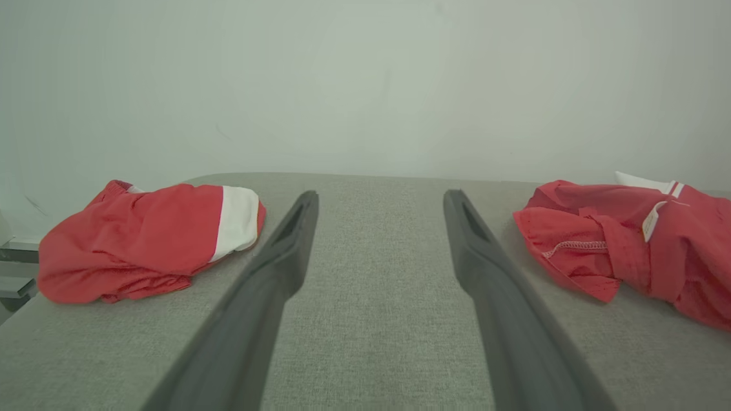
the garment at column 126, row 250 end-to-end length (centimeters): 19.5
